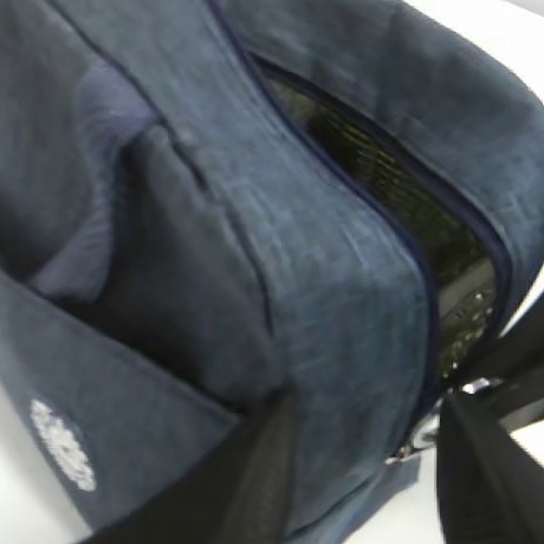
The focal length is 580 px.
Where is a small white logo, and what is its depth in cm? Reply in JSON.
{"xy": [58, 439], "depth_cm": 18.0}
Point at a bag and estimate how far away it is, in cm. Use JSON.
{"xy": [251, 196], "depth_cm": 11.5}
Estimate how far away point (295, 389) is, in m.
0.119
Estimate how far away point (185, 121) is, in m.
0.116
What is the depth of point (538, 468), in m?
0.088
